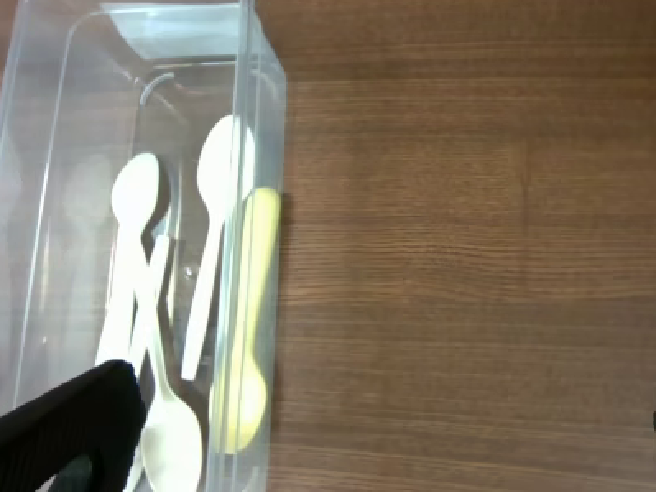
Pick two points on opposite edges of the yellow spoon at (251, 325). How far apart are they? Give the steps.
True size ≈ 15.5 cm
Opposite edges: (231, 454), (272, 190)
Size in pixels = √((272 - 231)² + (454 - 190)²) = 267 px
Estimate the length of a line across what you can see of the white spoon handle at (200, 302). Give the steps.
True size ≈ 10.2 cm
Opposite edges: (186, 379), (217, 219)
Size in pixels = √((217 - 186)² + (379 - 219)²) = 163 px
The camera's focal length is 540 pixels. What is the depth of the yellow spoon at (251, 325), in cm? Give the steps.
Distance from the camera = focal length · true size / size in pixels = 540 · 15.5 / 267 = 31.3 cm
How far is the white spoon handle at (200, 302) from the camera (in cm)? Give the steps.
Distance from the camera = focal length · true size / size in pixels = 540 · 10.2 / 163 = 33.8 cm
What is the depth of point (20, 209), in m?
0.292
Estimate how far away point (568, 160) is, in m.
0.343
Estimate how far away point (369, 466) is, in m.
0.315
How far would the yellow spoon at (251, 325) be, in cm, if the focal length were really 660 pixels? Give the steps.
Distance from the camera = focal length · true size / size in pixels = 660 · 15.5 / 267 = 38.3 cm
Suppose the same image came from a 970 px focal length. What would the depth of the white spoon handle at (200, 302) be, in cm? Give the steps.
Distance from the camera = focal length · true size / size in pixels = 970 · 10.2 / 163 = 60.7 cm
